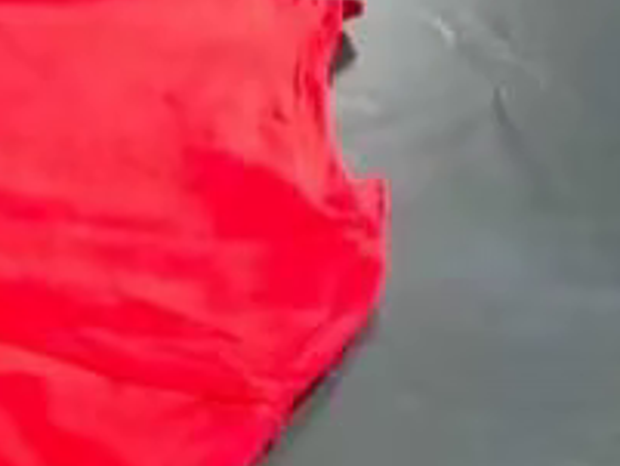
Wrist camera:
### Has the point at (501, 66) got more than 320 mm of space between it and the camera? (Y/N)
Y

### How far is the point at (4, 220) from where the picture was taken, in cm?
The camera is separated from the point at (4, 220) by 33 cm.

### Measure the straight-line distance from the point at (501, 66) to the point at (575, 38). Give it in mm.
The actual distance between the point at (501, 66) and the point at (575, 38) is close to 53 mm.

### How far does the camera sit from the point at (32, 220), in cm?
The point at (32, 220) lies at roughly 34 cm from the camera.

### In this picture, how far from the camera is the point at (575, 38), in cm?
The depth of the point at (575, 38) is 52 cm.

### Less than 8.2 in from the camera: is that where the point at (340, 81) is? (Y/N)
N

